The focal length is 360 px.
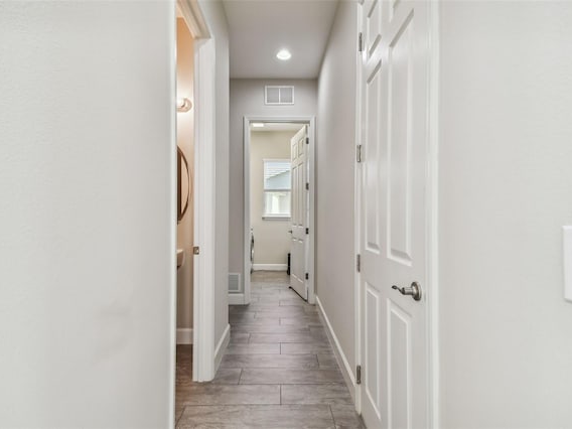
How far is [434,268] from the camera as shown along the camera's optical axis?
3.65ft

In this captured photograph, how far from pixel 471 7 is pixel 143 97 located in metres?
0.99

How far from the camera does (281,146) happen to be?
7.42 meters

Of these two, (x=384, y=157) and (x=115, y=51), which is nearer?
(x=115, y=51)

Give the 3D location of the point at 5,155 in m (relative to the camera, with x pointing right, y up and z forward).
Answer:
(-0.47, 0.10, 0.60)

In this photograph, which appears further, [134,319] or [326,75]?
[326,75]

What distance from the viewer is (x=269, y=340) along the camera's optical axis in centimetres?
320

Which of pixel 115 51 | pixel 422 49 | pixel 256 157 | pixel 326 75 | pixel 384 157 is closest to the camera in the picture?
pixel 115 51

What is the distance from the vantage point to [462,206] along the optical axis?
37.6 inches

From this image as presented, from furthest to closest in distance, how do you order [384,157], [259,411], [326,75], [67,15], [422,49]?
[326,75] → [259,411] → [384,157] → [422,49] → [67,15]

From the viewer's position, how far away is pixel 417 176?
1.21 meters

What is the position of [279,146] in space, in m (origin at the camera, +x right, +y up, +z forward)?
(-0.14, 1.42, 7.41)

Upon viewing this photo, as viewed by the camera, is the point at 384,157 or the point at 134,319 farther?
the point at 384,157

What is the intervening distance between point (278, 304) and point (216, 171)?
2.47 m

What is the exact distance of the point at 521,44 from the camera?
2.36 ft

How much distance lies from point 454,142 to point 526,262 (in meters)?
0.42

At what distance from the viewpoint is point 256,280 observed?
6203mm

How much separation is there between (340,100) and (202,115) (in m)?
1.05

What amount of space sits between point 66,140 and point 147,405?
0.94 meters

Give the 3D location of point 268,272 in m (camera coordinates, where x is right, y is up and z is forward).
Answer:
(-0.36, -1.16, 7.16)

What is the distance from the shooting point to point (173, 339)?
4.93 feet

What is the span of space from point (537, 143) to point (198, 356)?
2299 millimetres

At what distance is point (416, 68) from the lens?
122cm
